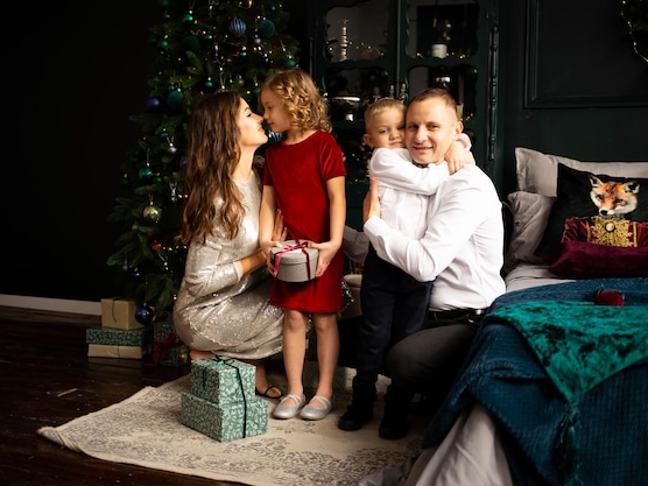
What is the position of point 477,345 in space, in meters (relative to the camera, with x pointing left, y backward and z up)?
(-0.42, -2.31, -0.28)

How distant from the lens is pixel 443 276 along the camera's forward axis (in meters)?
2.84

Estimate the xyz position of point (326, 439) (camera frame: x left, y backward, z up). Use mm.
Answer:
(-10, -2881, -674)

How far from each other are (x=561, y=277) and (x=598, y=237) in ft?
0.84

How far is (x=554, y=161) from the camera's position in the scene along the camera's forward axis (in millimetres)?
4078

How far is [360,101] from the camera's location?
4.58m

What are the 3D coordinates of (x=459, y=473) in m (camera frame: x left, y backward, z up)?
(-0.33, -2.08, -0.57)

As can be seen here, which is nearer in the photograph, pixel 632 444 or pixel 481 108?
pixel 632 444

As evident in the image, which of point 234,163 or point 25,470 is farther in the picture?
point 234,163

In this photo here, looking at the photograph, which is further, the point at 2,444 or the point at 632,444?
the point at 2,444

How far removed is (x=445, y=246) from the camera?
2640 mm

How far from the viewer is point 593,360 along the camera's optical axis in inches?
83.3

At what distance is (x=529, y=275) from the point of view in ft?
11.3

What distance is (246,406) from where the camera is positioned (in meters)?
2.92

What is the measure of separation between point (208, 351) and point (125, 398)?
40cm

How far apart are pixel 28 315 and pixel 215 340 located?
7.99ft

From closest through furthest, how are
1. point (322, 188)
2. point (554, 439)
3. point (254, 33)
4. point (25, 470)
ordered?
1. point (554, 439)
2. point (25, 470)
3. point (322, 188)
4. point (254, 33)

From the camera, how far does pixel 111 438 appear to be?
115 inches

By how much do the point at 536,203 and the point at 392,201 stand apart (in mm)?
1206

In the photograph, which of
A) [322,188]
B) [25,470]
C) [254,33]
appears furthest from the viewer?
[254,33]

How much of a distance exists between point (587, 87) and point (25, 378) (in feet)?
10.1

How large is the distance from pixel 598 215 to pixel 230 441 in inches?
70.8

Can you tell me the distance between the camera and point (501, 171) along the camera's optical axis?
443 cm
